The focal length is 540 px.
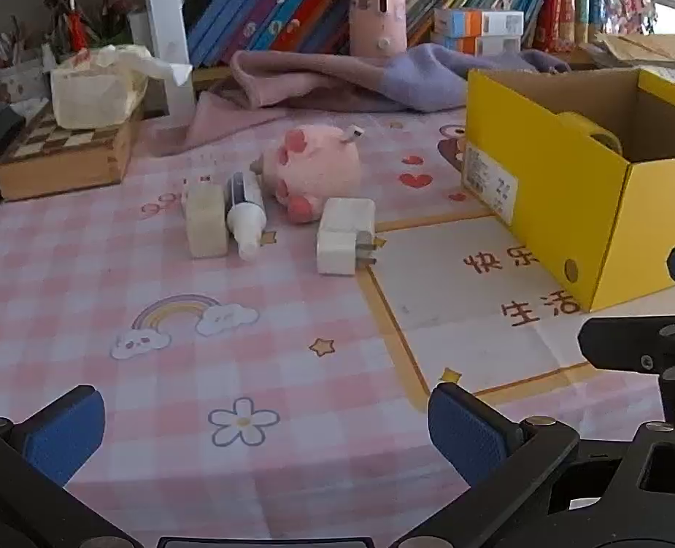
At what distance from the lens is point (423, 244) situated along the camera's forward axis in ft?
1.472

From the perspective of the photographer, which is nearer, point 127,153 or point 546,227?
point 546,227

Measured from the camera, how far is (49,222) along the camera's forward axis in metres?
0.495

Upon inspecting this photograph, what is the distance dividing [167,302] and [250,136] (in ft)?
1.067

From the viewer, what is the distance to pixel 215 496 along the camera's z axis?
278 mm

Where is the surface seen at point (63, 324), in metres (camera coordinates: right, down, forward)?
(-0.203, 0.039, 0.371)

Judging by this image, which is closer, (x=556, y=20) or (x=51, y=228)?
(x=51, y=228)

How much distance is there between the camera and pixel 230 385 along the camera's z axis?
0.326m

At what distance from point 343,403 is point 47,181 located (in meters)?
0.426

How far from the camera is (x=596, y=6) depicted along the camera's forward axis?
0.901 metres

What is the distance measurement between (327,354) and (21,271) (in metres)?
0.289

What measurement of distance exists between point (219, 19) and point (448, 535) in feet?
2.723

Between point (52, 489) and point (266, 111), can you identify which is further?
point (266, 111)

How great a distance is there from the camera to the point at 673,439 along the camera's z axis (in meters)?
0.082

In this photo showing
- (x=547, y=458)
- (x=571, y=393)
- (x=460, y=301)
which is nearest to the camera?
(x=547, y=458)

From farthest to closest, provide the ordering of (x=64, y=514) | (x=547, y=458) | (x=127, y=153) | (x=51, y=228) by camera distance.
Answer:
(x=127, y=153) > (x=51, y=228) > (x=547, y=458) > (x=64, y=514)

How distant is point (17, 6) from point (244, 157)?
2.141 feet

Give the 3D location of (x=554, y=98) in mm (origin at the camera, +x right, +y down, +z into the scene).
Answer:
(223, -173, 503)

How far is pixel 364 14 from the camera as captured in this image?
0.727 m

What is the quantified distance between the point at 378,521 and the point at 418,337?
0.122 metres

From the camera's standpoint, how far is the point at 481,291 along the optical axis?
1.303ft

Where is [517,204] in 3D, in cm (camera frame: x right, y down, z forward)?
(15.3, -5.7, 44.5)

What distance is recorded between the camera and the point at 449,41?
782 millimetres
